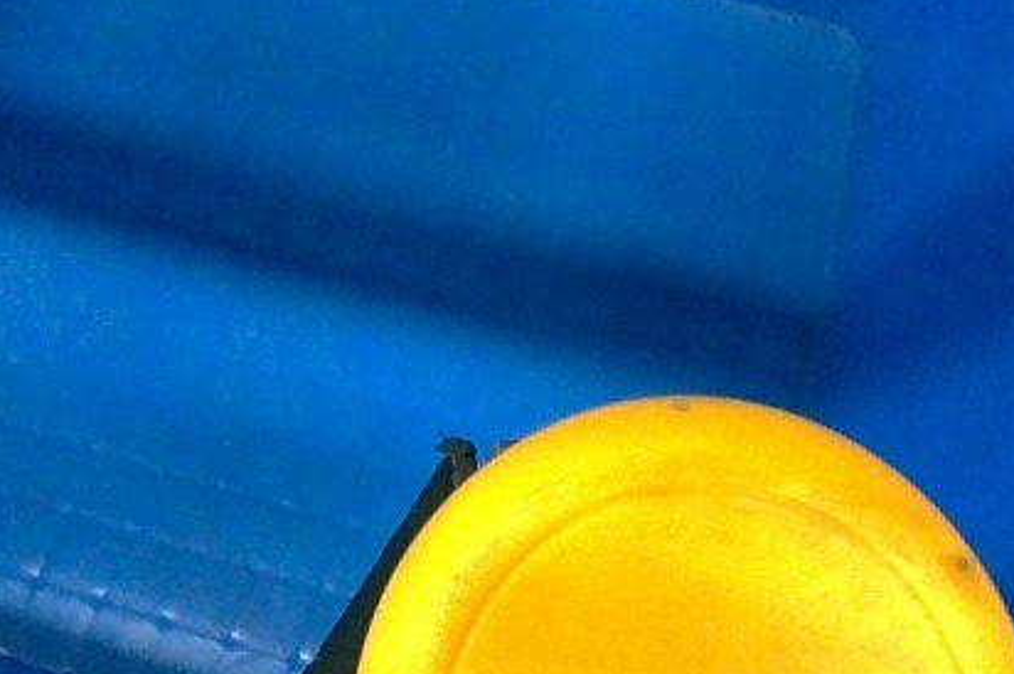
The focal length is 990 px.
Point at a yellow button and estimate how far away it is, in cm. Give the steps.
Pixel: (700, 626)
Endpoints: (372, 617), (1010, 617)
Apparent size = 1010 - 372 = 638 px
True size ~ 4.0 cm
Distance = focal length * true size / apparent size = 990 * 4.0 / 638 = 6.2 cm
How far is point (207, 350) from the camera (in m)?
0.333
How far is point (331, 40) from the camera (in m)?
0.384
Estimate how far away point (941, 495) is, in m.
0.197
